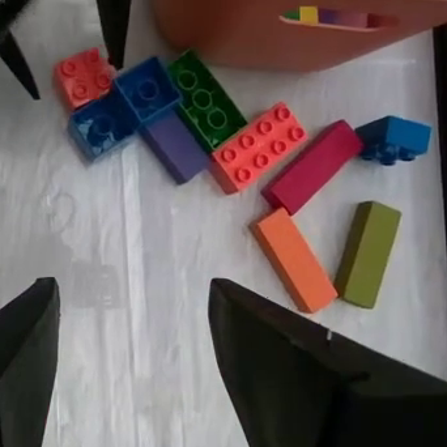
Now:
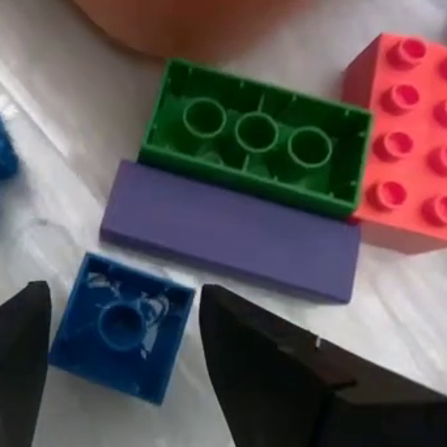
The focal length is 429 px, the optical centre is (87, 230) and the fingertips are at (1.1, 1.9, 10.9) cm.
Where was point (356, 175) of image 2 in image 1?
[223, 140]
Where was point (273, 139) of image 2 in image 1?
[206, 106]
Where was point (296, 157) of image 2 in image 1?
[209, 119]
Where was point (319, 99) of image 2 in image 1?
[236, 106]
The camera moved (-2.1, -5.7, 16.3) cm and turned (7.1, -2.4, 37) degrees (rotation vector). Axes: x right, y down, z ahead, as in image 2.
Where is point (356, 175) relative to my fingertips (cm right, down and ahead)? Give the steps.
Match in image 1: (223, 140)
Lens distortion: small
With the camera's turn undone = (223, 140) rotated by (-7.1, 2.4, -37) degrees = (173, 123)
Parallax in x = 173 - 356 = -183 px
Pixels from centre = 173 - 87 = 86 px
Depth = (focal length * move right - pixels from centre * move ahead) / parallax = (429 * (-2.1) - 86 * 16.3) / (-183) = (-900.9 - 1401.8) / (-183) = -2302.7 / (-183) = 12.6 cm
Right of the camera = (x - centre x) * depth / focal length = (356 - 87) * 12.6 / 429 = 7.9 cm
Down from the camera = (y - centre y) * depth / focal length = (175 - 230) * 12.6 / 429 = -1.6 cm
From the fingertips = (right, down, depth) - fingertips = (7.9, -1.6, 12.6) - (1.1, 1.9, 10.9) = (6.8, -3.5, 1.7) cm
Is that point where the fingertips would close? no
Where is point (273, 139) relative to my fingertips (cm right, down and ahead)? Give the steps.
Match in image 1: (206, 106)
Lens distortion: small
With the camera's turn undone = (206, 106) rotated by (-7.1, 2.4, -37) degrees = (140, 107)
Parallax in x = 140 - 273 = -133 px
Pixels from centre = 140 - 87 = 53 px
Depth = (focal length * move right - pixels from centre * move ahead) / parallax = (429 * (-2.1) - 53 * 16.3) / (-133) = (-900.9 - 863.9) / (-133) = -1764.8 / (-133) = 13.3 cm
Right of the camera = (x - centre x) * depth / focal length = (273 - 87) * 13.3 / 429 = 5.8 cm
Down from the camera = (y - centre y) * depth / focal length = (139 - 230) * 13.3 / 429 = -2.8 cm
From the fingertips = (right, down, depth) - fingertips = (5.8, -2.8, 13.3) - (1.1, 1.9, 10.9) = (4.7, -4.7, 2.4) cm
Is that point where the fingertips would close? no
